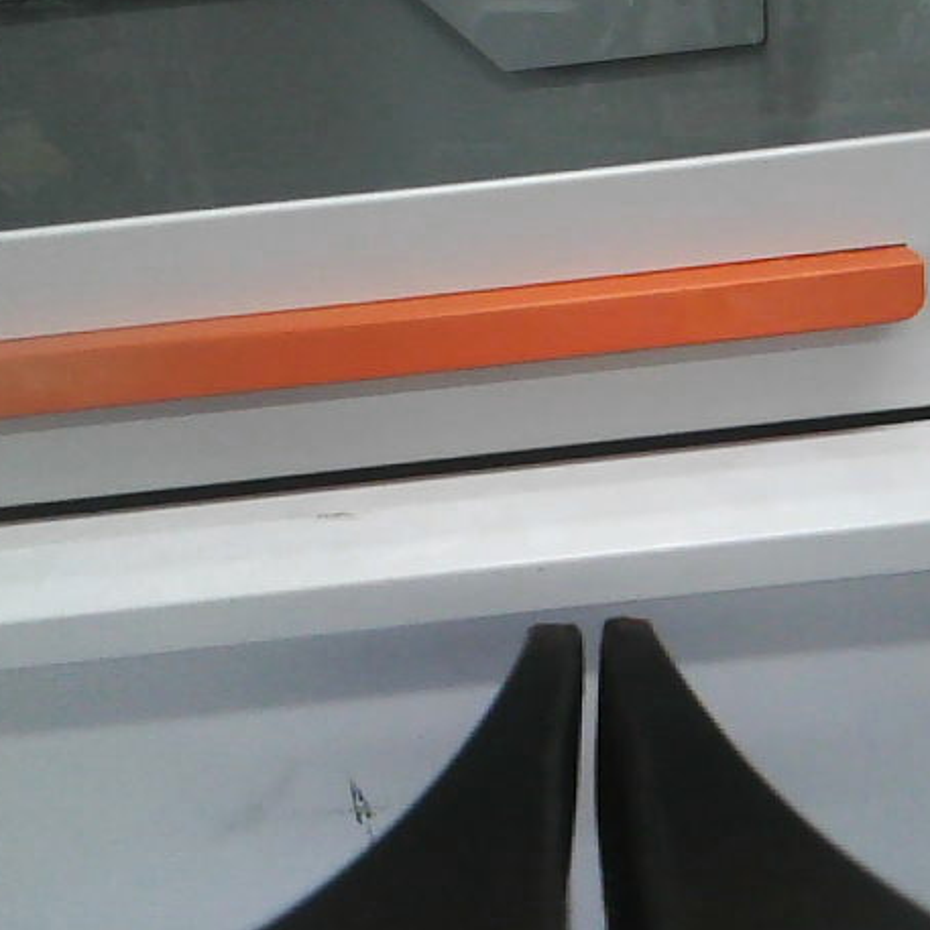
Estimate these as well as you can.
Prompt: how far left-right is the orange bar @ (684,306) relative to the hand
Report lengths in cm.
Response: 3.5 centimeters right.

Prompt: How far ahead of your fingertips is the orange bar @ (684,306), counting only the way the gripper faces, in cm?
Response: About 24.3 centimeters.

